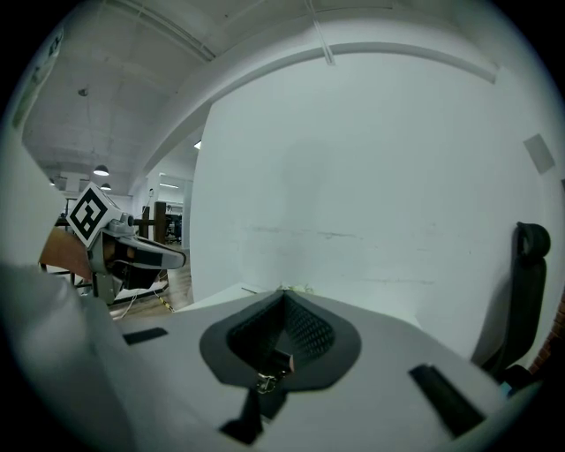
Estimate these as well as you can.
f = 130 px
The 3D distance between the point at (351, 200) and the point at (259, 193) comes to 408 millimetres.
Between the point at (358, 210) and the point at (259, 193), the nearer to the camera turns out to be the point at (358, 210).
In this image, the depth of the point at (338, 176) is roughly 472 millimetres.
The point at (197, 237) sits 882 millimetres from the camera.
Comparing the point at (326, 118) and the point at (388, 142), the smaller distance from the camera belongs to the point at (388, 142).
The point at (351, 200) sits 451 millimetres from the camera.
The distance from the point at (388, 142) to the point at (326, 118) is 284 millimetres.
